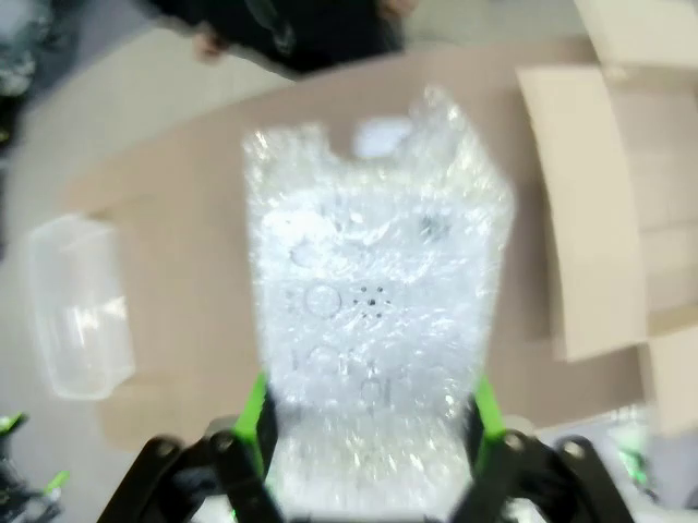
the spot at pixel (211, 194) compared to the spot at pixel (104, 491), nearer	The spot at pixel (211, 194)
line length the spot at pixel (308, 316) to the spot at pixel (86, 435)	2.60 m
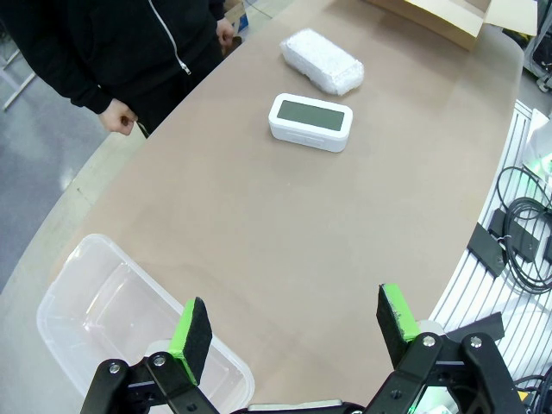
line length the spot at pixel (47, 57) to the spot at pixel (345, 61)	0.59 m
